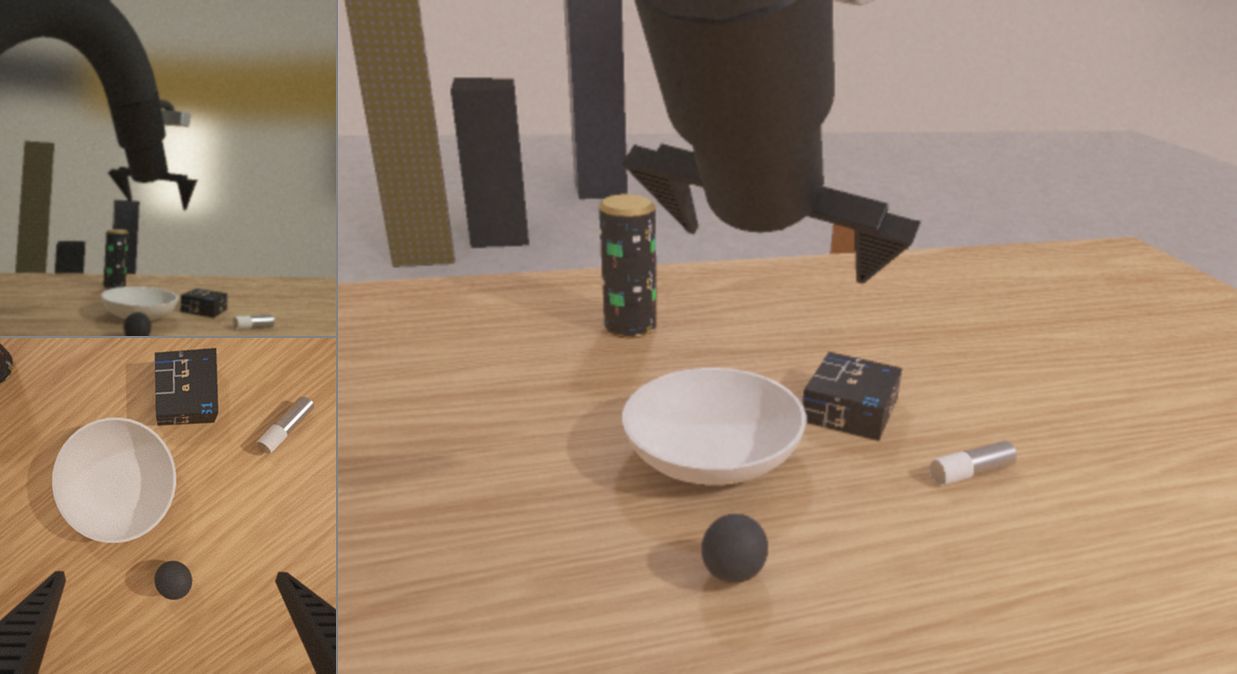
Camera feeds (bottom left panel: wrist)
Operator: In 3D, how far are the fingertips from the ball?
(a) 105 millimeters (b) 65 millimeters (c) 168 millimeters (d) 40 millimeters
Robot: (c) 168 millimeters
Operator: Lateral offset direction of the box relative to the TCP: left or right?
(a) right (b) left
Robot: (a) right
Operator: Does the hand's line of travel pass the bowl at a distance of 40 millimeters or less?
(a) Yes (b) No
Robot: (b) No
Operator: How far ahead of the fingertips is the battery, measured along the gripper's pointing direction?
(a) 144 millimeters (b) 218 millimeters
Robot: (b) 218 millimeters
Operator: What distance is the box from the camera at?
(a) 633 millimeters (b) 905 millimeters (c) 310 millimeters (d) 443 millimeters
Robot: (c) 310 millimeters
